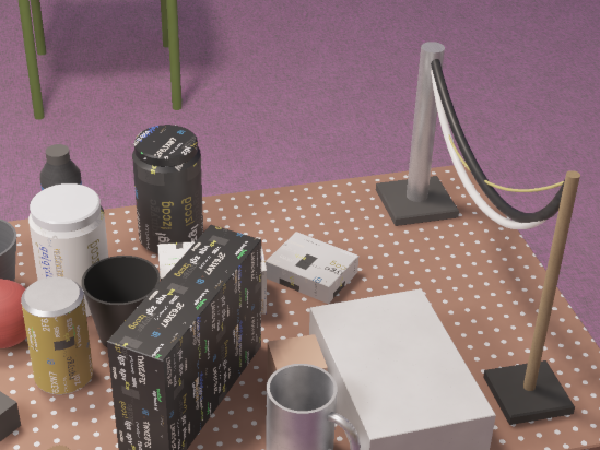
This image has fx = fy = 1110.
> What's the 3D distance the box at pixel <186, 346> to the surface at <459, 402> in mm? Format: JSON
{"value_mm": 287}
> Which is closest to the camera between the surface at <418, 308> and the box at pixel <186, 346>? Format: JSON
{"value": "box at pixel <186, 346>"}
> Check whether the distance from the camera to the surface at <472, 191> is below 980 mm. Format: JSON
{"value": false}
> At what distance from the camera does the surface at <245, 415> appear in mm? Format: JSON
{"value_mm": 1204}
> Give me the range from the camera to the surface at <459, 402>. Use mm. Format: JSON
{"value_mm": 1139}
> I'd like the distance from the camera to the surface at <339, 381>. Use mm. Format: JSON
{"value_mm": 1178}
> the camera and the surface at <43, 228> more than 2000 mm apart? Format: JSON
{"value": false}
